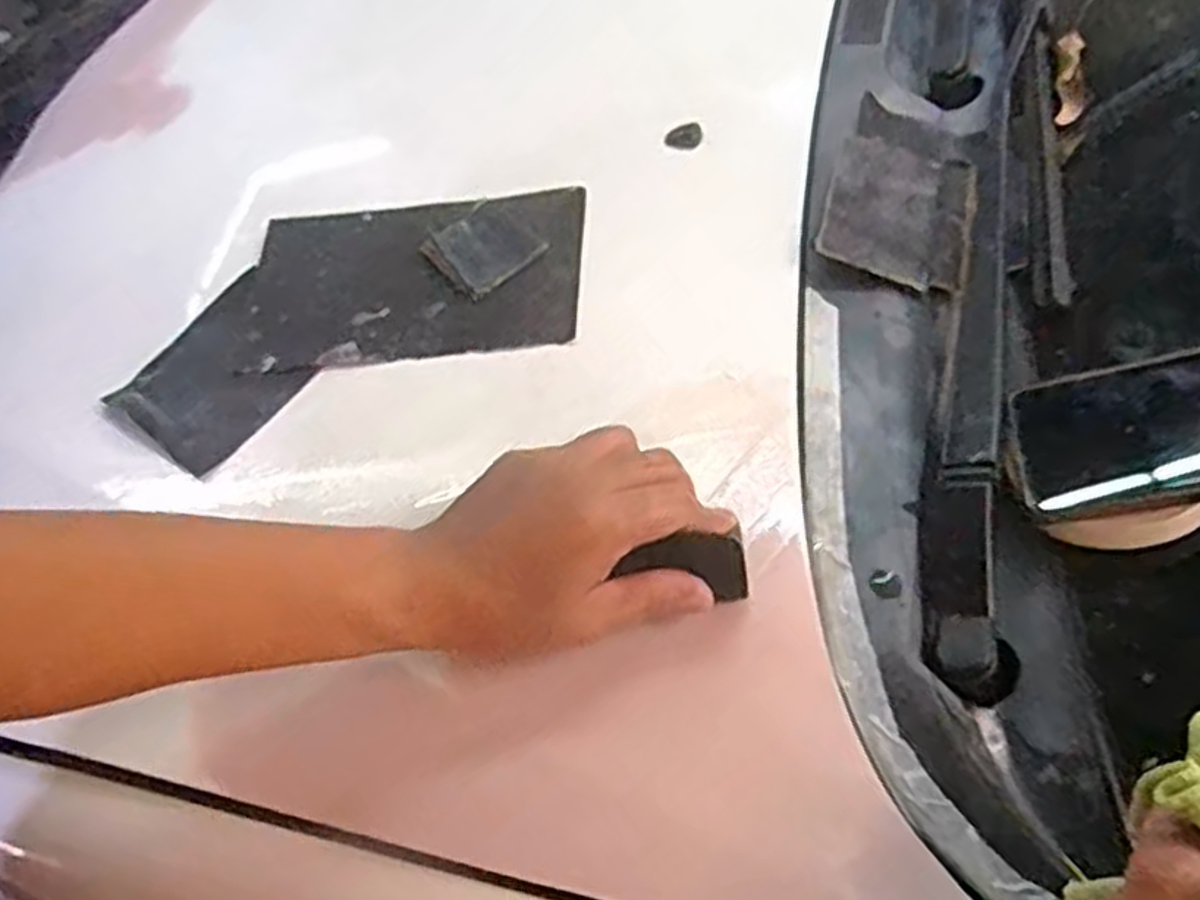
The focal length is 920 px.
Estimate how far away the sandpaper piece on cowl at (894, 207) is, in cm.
57.0
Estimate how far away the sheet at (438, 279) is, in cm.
59.7
